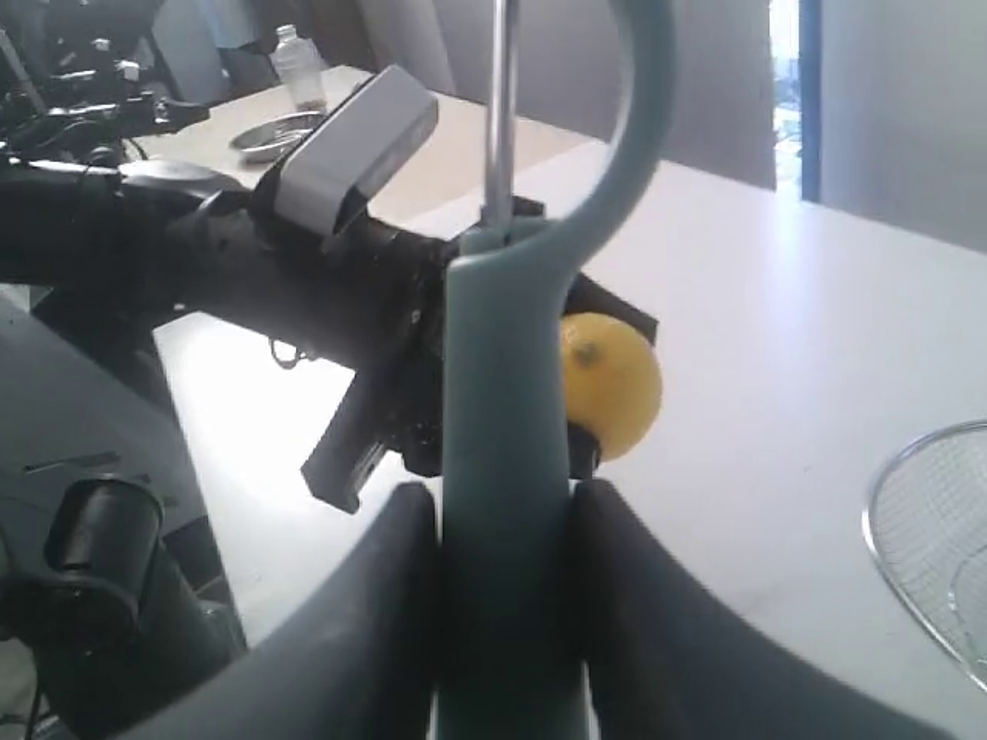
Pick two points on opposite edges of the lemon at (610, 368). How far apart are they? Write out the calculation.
True size ≈ 5.3 cm
Edge pixels: (608, 316), (616, 456)
Size in pixels = √((616 − 608)² + (456 − 316)²) = 140 px
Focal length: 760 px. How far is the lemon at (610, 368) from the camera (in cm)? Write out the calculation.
Distance from the camera = focal length × true size ÷ size in pixels = 760 × 5.3 ÷ 140 = 28.8 cm
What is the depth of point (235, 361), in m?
0.93
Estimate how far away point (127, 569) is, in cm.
44.2
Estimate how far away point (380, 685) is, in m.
0.08
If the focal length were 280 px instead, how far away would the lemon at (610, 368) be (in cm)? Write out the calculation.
Distance from the camera = focal length × true size ÷ size in pixels = 280 × 5.3 ÷ 140 = 10.6 cm
